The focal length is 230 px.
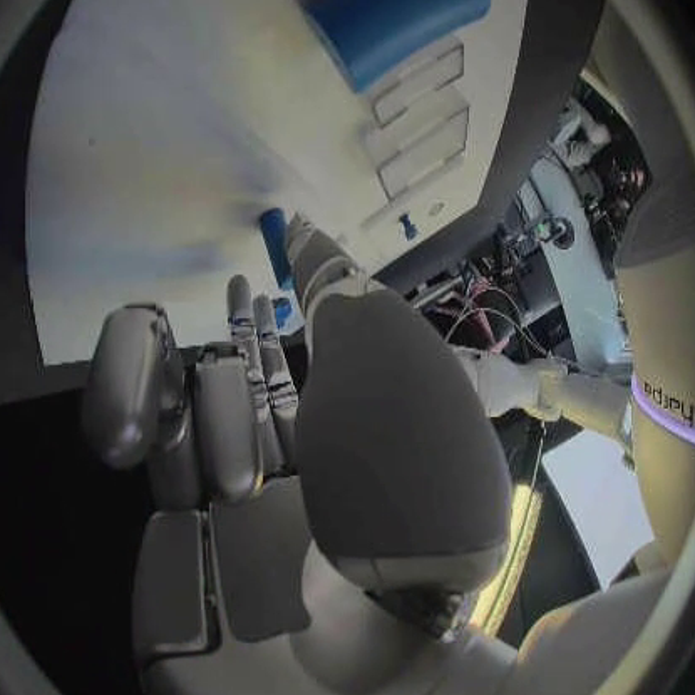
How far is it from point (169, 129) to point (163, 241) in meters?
0.060

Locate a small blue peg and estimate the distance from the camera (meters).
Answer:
(272, 245), 0.121 meters

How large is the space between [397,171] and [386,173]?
0.036 ft

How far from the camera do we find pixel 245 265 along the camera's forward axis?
16.8cm

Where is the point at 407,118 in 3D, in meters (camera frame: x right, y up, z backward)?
(0.036, 0.100, -0.097)

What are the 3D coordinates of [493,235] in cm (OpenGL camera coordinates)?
(45.6, 27.1, -58.8)

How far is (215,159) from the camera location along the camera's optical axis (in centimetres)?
8.0

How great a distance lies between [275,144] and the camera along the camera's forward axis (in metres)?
0.092

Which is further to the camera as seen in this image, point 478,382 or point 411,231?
point 478,382

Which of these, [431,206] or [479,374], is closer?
[431,206]

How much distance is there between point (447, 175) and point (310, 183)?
0.486 ft

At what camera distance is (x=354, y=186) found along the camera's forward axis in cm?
15.2

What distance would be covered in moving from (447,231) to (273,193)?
34.3cm

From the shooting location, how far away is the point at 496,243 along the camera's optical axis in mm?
592

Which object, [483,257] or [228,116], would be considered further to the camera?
[483,257]

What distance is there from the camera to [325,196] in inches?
5.83

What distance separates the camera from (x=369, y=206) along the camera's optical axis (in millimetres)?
185

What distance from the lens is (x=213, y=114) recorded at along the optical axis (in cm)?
6.2
